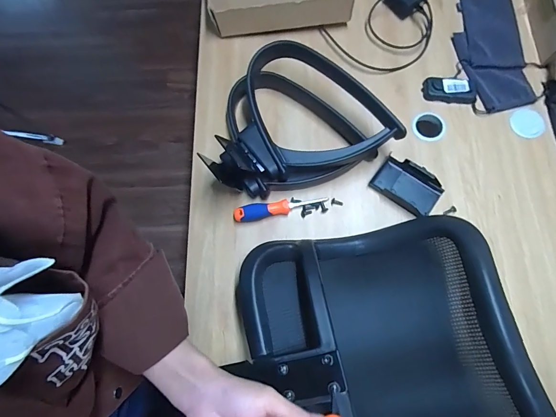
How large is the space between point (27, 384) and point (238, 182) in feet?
1.49

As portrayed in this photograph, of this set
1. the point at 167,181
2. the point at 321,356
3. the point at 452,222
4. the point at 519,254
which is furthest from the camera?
the point at 167,181

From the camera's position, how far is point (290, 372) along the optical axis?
17.79 inches

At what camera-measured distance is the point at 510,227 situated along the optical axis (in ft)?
2.05

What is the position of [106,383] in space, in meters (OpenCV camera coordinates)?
(-0.203, 0.206, 0.384)

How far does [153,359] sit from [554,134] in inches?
33.10

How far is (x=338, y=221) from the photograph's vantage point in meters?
0.64

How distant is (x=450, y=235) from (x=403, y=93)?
0.36 metres

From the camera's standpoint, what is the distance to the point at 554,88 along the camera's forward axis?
2.265 feet

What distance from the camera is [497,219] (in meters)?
0.63

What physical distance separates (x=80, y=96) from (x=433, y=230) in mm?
1904

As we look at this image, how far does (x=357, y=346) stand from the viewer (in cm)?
65.3

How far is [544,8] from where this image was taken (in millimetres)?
731

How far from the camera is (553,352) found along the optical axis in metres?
0.55

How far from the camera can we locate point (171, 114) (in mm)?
1620

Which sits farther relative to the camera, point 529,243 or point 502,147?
point 502,147

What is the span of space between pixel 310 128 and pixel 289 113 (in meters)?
0.06

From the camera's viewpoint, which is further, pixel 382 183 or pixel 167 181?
pixel 167 181

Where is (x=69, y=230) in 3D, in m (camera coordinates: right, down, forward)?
(-0.179, 0.019, 0.279)

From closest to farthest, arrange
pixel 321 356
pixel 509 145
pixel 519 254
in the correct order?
pixel 321 356
pixel 519 254
pixel 509 145

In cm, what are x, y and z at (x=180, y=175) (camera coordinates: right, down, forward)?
(-46.9, -15.7, 155.9)

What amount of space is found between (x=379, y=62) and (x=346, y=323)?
58.0 cm

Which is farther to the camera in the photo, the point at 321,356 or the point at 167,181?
the point at 167,181
